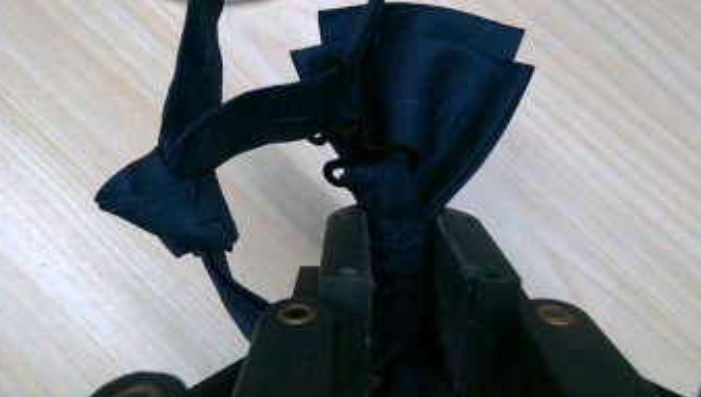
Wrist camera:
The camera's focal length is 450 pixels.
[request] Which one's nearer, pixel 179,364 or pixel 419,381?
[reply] pixel 419,381
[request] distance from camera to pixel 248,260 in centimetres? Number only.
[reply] 18.1
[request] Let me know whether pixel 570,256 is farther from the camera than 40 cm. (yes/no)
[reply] no
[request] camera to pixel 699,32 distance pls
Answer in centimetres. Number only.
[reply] 21.8
